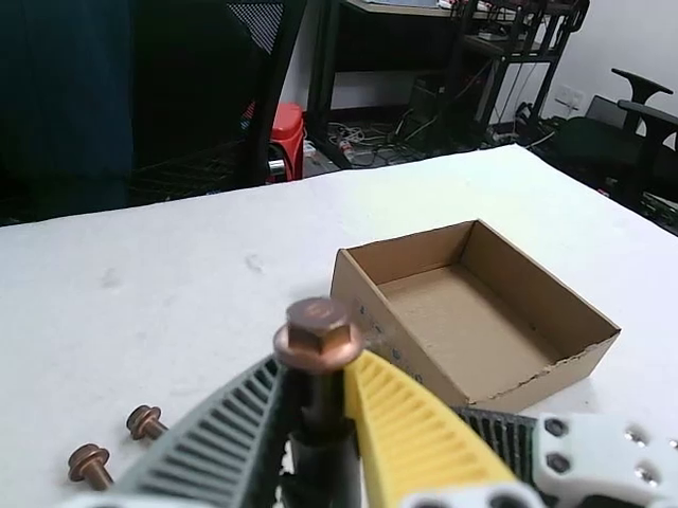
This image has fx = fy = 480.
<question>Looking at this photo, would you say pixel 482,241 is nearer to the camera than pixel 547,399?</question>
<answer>no</answer>
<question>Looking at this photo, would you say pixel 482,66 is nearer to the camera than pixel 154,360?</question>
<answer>no</answer>
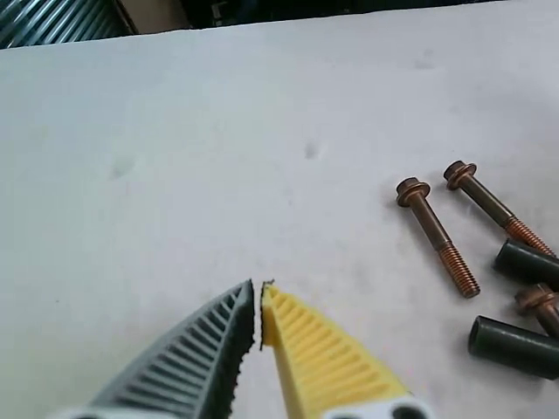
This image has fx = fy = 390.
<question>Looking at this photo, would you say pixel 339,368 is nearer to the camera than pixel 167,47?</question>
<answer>yes</answer>
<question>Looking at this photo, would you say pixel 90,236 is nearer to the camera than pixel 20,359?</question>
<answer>no</answer>
